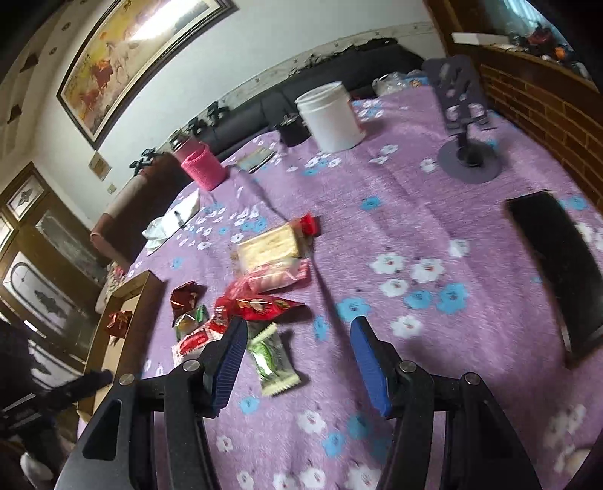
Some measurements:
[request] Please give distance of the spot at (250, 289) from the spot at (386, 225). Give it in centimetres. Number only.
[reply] 14.9
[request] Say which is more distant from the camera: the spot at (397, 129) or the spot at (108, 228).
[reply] spot at (108, 228)
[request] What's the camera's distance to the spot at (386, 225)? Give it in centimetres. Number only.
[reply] 21.3
